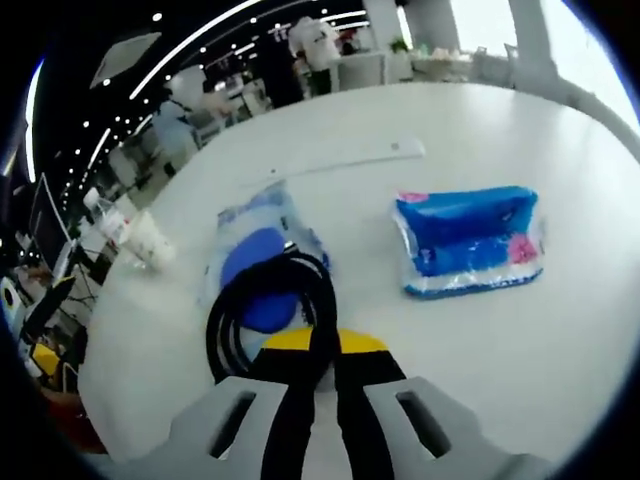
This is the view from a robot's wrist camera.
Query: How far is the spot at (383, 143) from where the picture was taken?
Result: 299 millimeters.
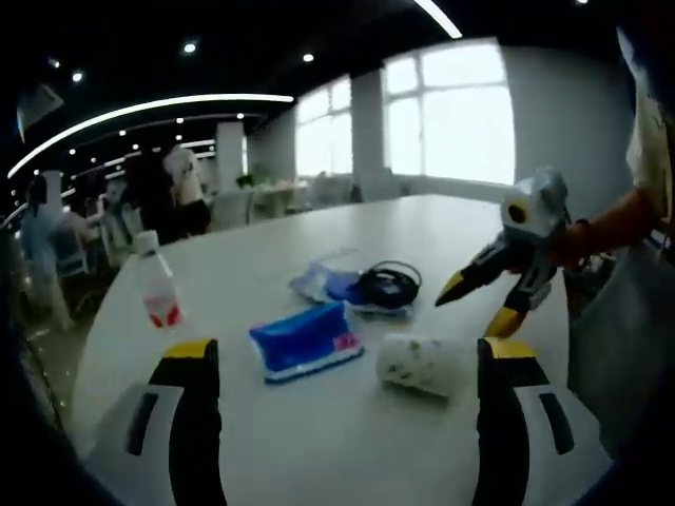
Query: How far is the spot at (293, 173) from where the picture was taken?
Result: 4705 millimeters.
